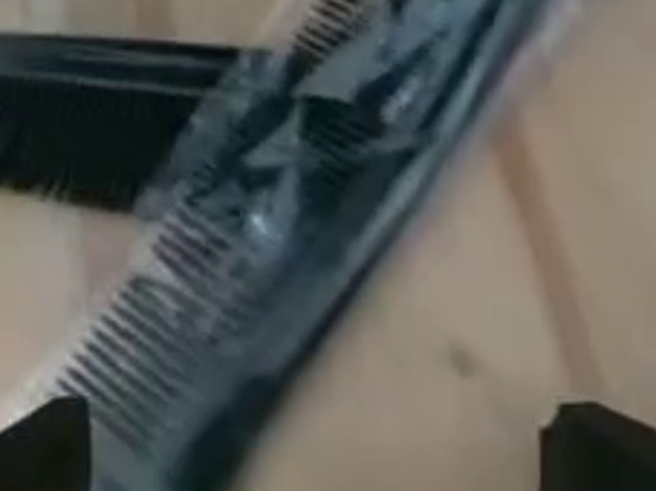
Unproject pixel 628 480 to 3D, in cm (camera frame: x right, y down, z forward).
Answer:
(2.7, 2.2, 8.9)

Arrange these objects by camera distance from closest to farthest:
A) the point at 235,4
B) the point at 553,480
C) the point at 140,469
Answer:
the point at 553,480, the point at 140,469, the point at 235,4

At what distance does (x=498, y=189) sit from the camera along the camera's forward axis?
12.3 centimetres

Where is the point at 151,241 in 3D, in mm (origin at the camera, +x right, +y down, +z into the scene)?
(-27, -1, 140)

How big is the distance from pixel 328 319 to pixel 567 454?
37 mm

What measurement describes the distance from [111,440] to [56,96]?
6.2 centimetres

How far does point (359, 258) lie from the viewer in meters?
0.12

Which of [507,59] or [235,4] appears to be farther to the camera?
[235,4]

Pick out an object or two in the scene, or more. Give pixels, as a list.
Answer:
- clear wrapper (301,183)

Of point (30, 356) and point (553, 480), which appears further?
point (30, 356)

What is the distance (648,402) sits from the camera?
108 millimetres

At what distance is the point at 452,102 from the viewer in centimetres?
12.6

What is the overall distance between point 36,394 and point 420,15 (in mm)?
80

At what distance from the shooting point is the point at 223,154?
0.14 metres

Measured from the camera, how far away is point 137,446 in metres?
0.13

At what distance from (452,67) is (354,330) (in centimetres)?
3.7

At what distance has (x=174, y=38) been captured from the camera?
153mm

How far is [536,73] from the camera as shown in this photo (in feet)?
0.41
